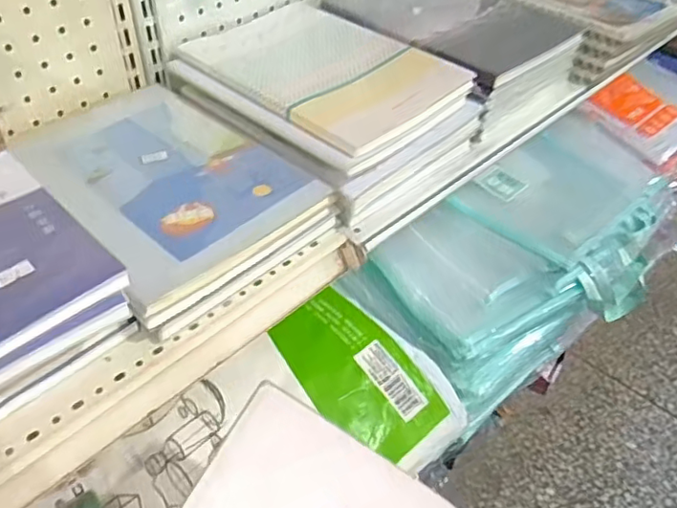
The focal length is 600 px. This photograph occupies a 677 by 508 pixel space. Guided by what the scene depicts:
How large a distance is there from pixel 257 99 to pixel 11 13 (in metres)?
0.215

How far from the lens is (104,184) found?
0.480 m

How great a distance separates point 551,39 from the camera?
2.210 feet

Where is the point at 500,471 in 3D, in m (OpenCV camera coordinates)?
(0.310, 0.418, 1.174)

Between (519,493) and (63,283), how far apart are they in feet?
3.417

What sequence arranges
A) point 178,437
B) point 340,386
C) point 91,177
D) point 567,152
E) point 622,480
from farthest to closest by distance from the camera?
point 622,480
point 567,152
point 340,386
point 178,437
point 91,177

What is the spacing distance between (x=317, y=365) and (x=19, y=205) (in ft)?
1.066

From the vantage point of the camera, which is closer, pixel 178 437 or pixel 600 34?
pixel 178 437

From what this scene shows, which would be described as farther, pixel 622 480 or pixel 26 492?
pixel 622 480

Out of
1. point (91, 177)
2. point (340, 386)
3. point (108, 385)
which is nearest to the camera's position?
point (108, 385)

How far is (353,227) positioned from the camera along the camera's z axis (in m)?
0.545

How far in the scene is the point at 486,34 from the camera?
0.677 metres

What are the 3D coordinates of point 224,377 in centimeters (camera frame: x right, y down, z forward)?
(-11.3, 12.1, 58.8)

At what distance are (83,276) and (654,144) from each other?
102.3 cm

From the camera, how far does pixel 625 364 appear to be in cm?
134.6

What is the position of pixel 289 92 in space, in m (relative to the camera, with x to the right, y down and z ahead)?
(-0.061, -0.197, 0.734)

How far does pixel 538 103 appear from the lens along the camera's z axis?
689mm

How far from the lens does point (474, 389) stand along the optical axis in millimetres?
666

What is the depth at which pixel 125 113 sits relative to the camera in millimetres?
557

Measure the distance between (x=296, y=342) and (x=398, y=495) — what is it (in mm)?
237

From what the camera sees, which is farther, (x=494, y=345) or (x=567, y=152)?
(x=567, y=152)

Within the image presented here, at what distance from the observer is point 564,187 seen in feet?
2.837

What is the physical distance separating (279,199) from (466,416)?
12.55 inches
